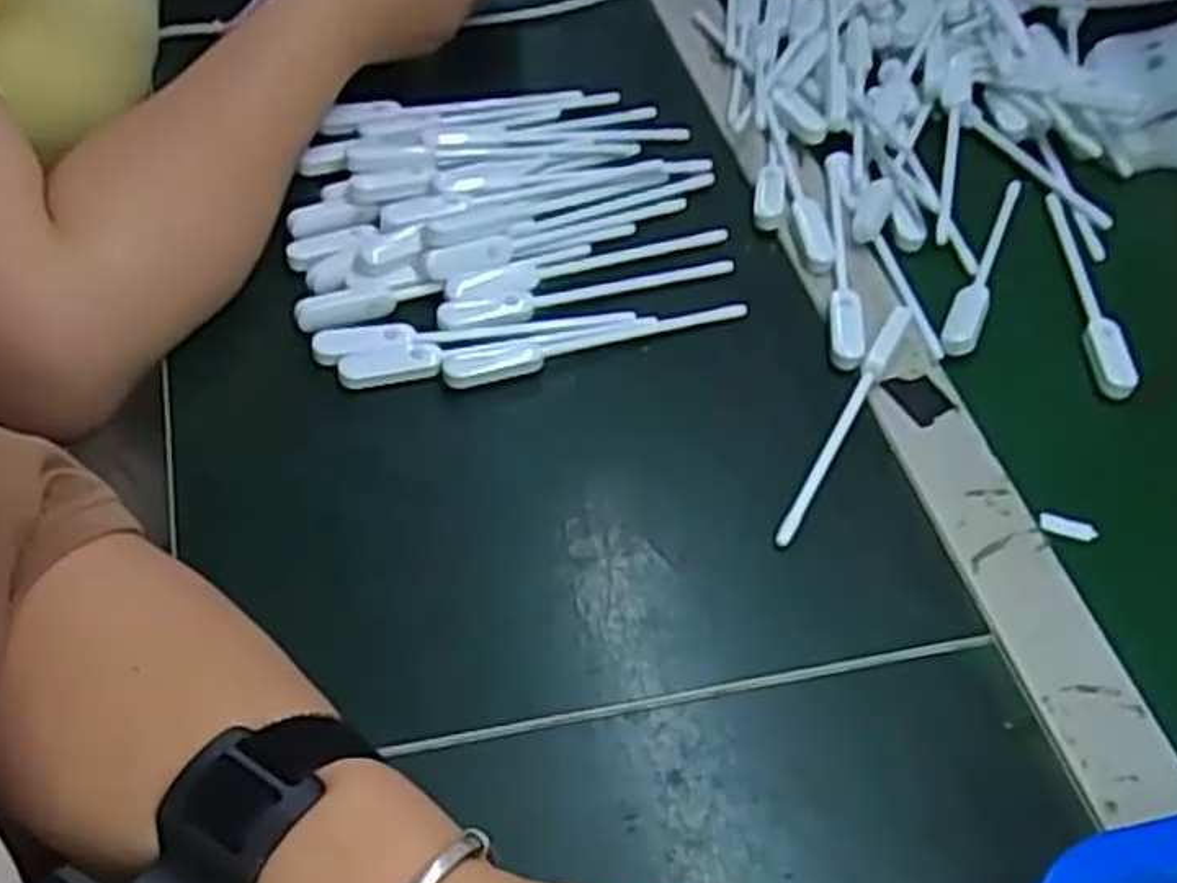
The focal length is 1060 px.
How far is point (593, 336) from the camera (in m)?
0.46
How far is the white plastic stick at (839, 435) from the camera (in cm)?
44.0
